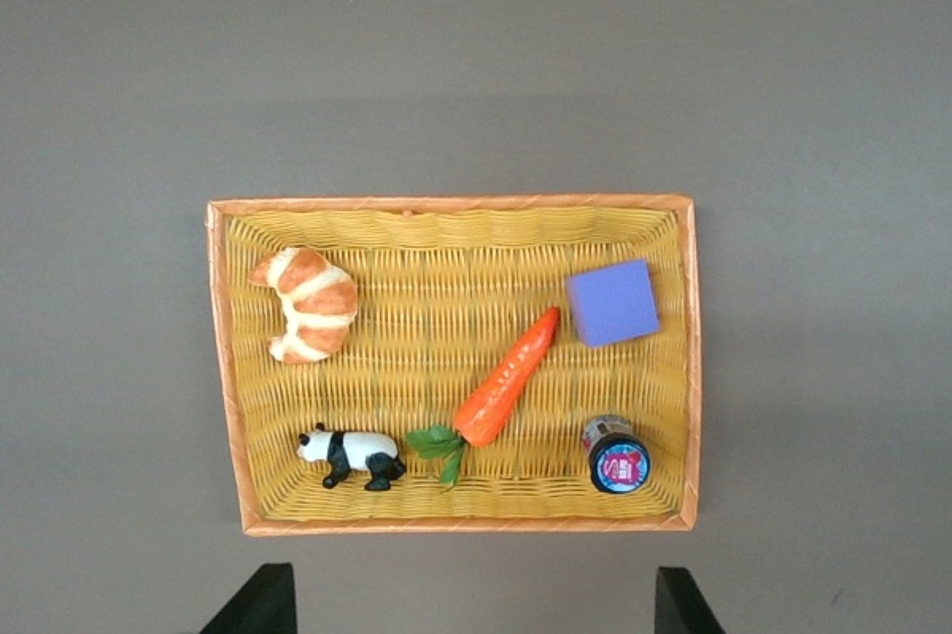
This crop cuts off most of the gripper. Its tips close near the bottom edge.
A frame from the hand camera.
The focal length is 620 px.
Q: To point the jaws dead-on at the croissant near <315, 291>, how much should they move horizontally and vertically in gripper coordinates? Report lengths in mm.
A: Move 156 mm to the left and 97 mm up.
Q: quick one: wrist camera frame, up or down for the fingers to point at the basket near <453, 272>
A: Should be up.
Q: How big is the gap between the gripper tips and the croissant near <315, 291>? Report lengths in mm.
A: roughly 402 mm
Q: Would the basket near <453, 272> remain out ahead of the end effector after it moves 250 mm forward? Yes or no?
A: yes
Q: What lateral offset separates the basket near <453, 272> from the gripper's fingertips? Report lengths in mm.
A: From here, 45 mm to the left.
